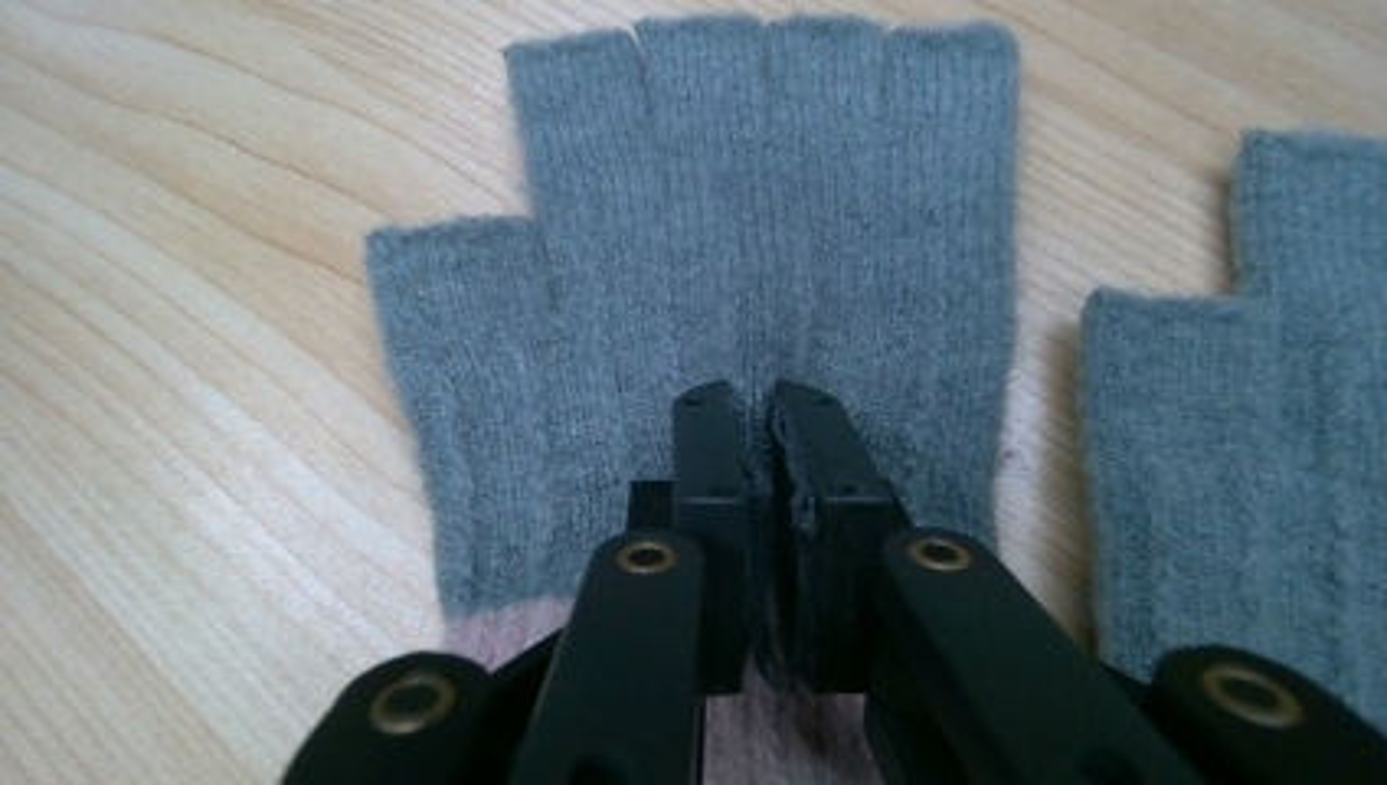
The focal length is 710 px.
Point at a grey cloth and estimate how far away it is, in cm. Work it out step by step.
Pixel: (763, 240)
Opposite edges: (387, 343), (1011, 250)
Size in pixels = sqrt((1011 - 387)^2 + (343 - 250)^2) = 631 px
True size ≈ 9.9 cm
Distance = focal length * true size / size in pixels = 710 * 9.9 / 631 = 11.1 cm
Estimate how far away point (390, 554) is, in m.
0.12
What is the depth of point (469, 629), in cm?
10.7
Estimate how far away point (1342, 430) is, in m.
0.10
